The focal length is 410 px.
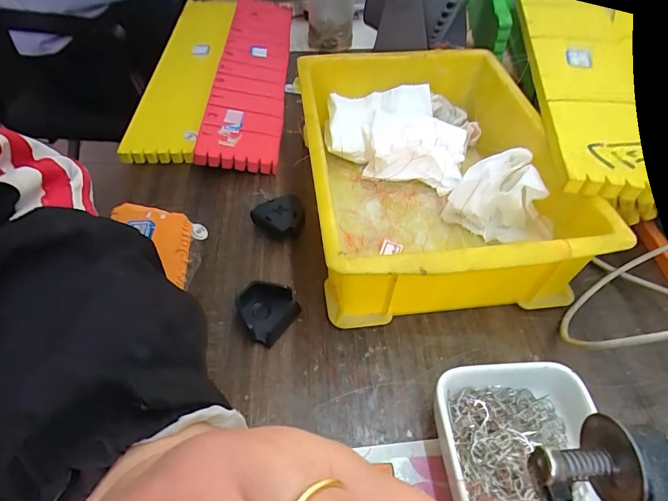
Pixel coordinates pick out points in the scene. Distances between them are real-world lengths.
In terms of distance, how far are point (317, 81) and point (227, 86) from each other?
0.118 metres

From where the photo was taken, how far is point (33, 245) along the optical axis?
8.00 inches

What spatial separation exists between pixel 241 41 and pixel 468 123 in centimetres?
30.6

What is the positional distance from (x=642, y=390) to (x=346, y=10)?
1.667ft

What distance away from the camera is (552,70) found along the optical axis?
337 mm

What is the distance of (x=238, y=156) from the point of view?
14.55 inches

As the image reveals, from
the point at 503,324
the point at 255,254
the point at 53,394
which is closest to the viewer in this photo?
the point at 53,394

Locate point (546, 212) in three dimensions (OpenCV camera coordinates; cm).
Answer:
(15.0, -2.7, 29.3)

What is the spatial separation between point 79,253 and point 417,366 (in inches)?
7.98

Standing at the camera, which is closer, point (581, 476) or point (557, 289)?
point (581, 476)

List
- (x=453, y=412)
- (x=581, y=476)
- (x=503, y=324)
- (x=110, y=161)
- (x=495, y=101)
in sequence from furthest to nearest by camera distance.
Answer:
(x=110, y=161) > (x=495, y=101) > (x=503, y=324) > (x=453, y=412) > (x=581, y=476)

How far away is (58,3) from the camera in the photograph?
66.7cm

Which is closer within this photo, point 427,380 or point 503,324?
point 427,380

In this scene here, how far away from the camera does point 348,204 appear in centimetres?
34.3

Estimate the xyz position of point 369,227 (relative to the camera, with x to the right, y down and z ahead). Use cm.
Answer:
(2.9, -1.9, 34.1)

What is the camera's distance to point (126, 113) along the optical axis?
824mm

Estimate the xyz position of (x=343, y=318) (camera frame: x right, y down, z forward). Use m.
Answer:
(0.006, 0.045, 0.274)

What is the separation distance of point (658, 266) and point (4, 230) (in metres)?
0.413

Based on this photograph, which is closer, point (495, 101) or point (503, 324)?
point (503, 324)

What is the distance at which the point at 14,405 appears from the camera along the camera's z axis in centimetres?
15.0

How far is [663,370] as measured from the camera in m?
0.262

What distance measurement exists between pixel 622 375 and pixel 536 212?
116mm

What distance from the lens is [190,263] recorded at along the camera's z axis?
31.1cm
